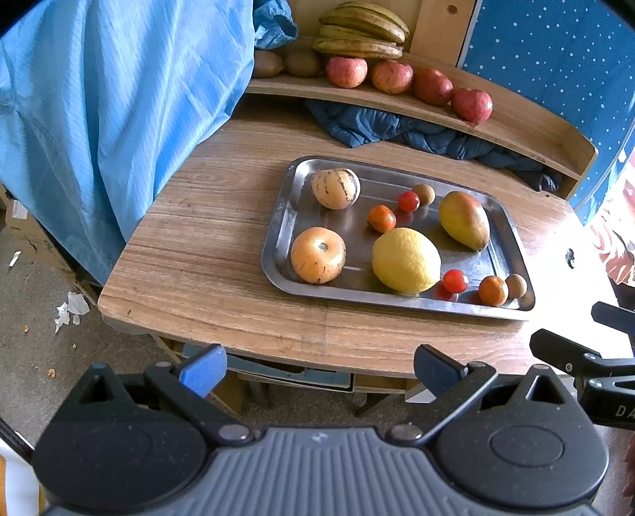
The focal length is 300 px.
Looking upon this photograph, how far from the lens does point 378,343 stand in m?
0.237

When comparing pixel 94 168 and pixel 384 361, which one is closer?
pixel 384 361

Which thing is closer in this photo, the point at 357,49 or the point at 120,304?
the point at 120,304

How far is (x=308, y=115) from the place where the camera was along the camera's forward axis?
0.455m

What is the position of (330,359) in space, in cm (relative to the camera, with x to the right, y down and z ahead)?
(0.8, 6.7, 22.5)

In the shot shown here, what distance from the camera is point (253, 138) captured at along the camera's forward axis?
39.8 centimetres

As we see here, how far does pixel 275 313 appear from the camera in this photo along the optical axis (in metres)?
0.242

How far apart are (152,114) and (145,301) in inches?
7.75

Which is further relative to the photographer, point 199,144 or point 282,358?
point 199,144

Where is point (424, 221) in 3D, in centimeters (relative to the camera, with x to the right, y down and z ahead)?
(12.4, -6.4, 33.2)

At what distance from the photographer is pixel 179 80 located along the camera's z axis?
29.0 cm

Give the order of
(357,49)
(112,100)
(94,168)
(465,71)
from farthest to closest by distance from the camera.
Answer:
(465,71) → (357,49) → (94,168) → (112,100)

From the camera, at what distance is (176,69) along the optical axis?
27.3cm

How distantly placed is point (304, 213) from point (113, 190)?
23.4 cm

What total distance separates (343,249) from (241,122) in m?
0.328

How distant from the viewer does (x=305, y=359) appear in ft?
0.730

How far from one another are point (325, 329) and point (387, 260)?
77 mm

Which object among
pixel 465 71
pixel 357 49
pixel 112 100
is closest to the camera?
pixel 112 100

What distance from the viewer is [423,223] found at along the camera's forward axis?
0.329m

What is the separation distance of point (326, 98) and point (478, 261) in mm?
316

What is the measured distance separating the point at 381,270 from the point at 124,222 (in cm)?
29.9

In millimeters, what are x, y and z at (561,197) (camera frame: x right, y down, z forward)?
(501, -162, 440)

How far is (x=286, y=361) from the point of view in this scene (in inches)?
8.81
